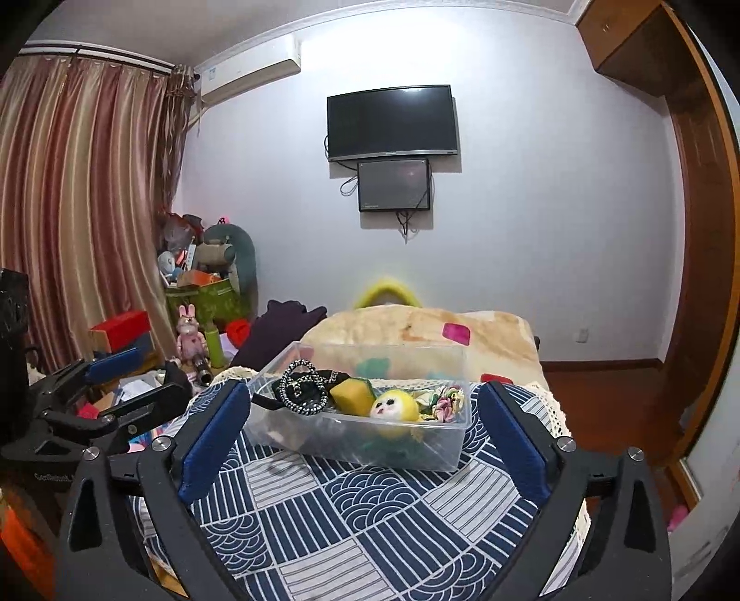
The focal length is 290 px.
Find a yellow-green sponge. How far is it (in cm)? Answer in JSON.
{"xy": [352, 395], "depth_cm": 23.7}
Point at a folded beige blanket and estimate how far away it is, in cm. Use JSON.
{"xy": [416, 328], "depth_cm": 69.7}
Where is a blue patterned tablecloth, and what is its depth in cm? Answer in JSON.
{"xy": [361, 509], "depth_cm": 18.4}
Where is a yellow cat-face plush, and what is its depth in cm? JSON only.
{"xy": [393, 409], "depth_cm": 21.5}
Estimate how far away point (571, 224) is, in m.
1.086
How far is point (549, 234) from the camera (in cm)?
113.3
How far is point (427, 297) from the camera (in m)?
1.381
